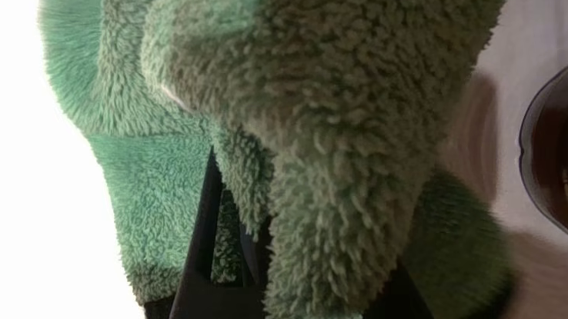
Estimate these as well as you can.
I'd like to know the distance between the spot at pixel (x=85, y=195) and the spot at pixel (x=493, y=179). Use cm. Answer in JSON.
=> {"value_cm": 14.6}
Find the depth of the spot at pixel (x=535, y=52). Use cm. Answer in JSON.
=> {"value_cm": 18.3}
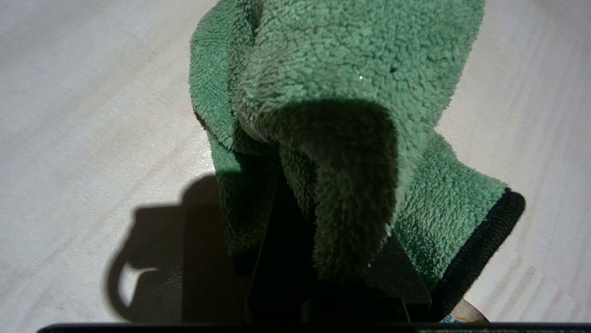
I'd like to know the distance between the spot at pixel (x=526, y=96) and the spot at pixel (x=125, y=16). Use cm. Answer in JSON.
=> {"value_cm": 21.5}
Find the depth of the spot at pixel (x=466, y=122). Use cm. Answer in JSON.
=> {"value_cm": 15.9}
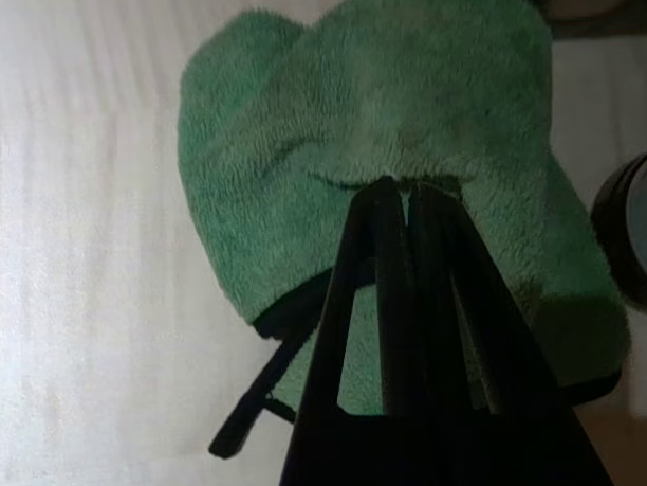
I'd like to know the distance between the cloth @ (x=376, y=95) and the spot at pixel (x=282, y=251). Use cm. Answer in JSON.
=> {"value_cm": 6.4}
Find the depth of the cloth @ (x=376, y=95). Use cm. Answer in JSON.
=> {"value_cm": 21.3}
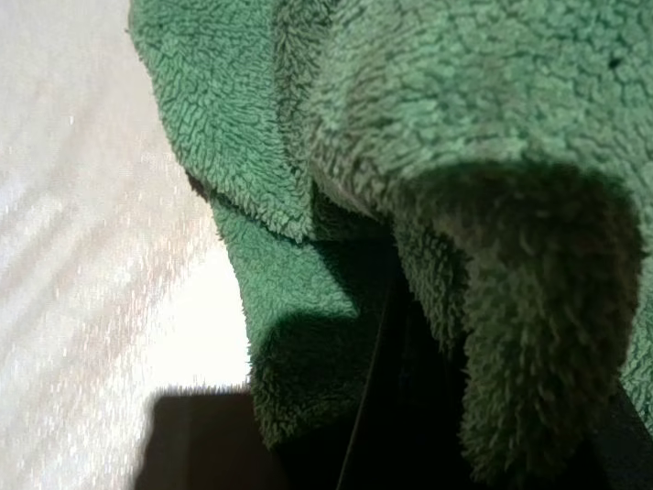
I'd like to know the distance between the spot at pixel (x=217, y=54) and the spot at pixel (x=115, y=415). Use cm. Answer in JSON.
=> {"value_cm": 7.5}
Find the depth of the spot at pixel (x=115, y=415). Use cm. Answer in JSON.
=> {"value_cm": 12.3}
